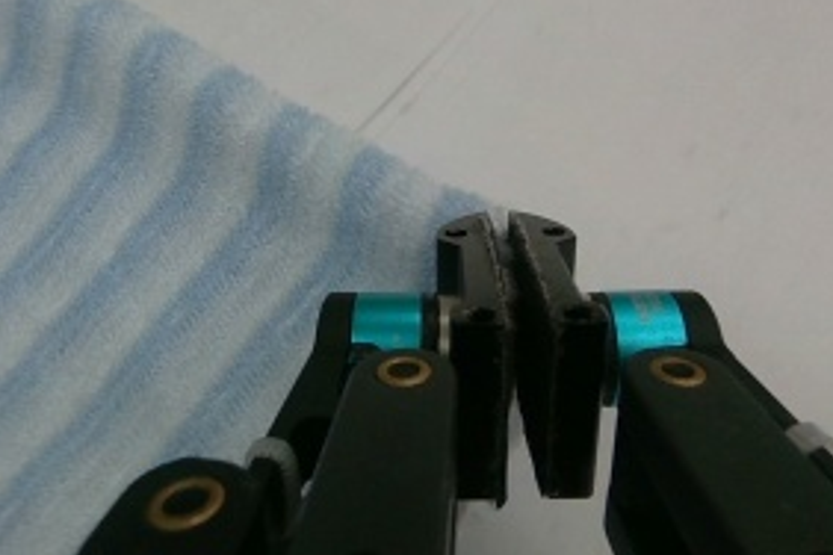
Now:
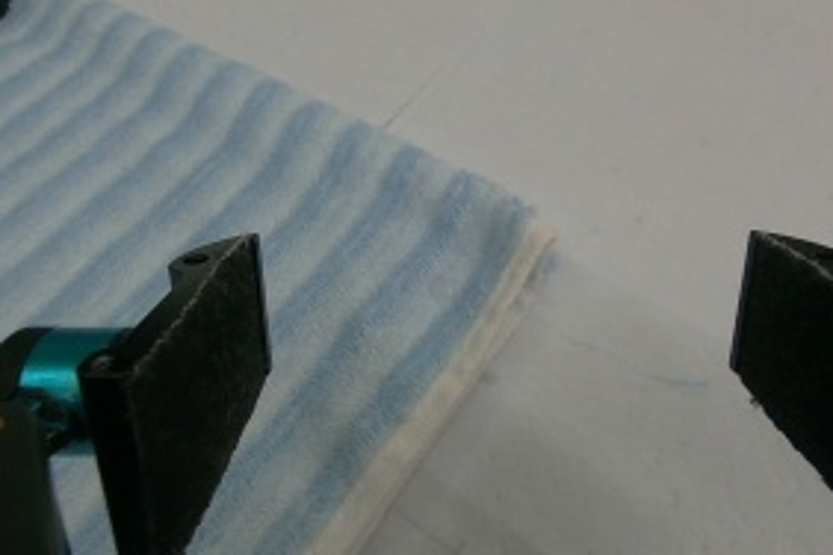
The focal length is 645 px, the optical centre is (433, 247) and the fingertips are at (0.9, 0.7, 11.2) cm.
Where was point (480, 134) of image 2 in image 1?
[517, 103]
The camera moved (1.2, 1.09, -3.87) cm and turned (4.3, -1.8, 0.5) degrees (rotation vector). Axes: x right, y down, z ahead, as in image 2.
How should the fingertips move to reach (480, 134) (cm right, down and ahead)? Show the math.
Same point in image 1: (517, 103)
Lens distortion: small
Corrected for the turn = (517, 103) rotated by (-4.3, 1.8, -0.5) degrees = (535, 152)
Shift in x = 535 - 480 = 55 px
Pixels from centre = 535 - 433 = 102 px
Depth = (focal length * move right - pixels from centre * move ahead) / shift = (645 * 1.2 - 102 * (-3.87)) / 55 = (774 - (-394.74)) / 55 = 1168.74 / 55 = 21.2 cm
Right of the camera = (x - centre x) * depth / focal length = (480 - 433) * 21.2 / 645 = 1.5 cm
Down from the camera = (y - centre y) * depth / focal length = (134 - 247) * 21.2 / 645 = -3.7 cm
From the fingertips = (right, down, depth) - fingertips = (1.5, -3.7, 21.2) - (0.9, 0.7, 11.2) = (0.6, -4.4, 10.0) cm
Between the fingers? no
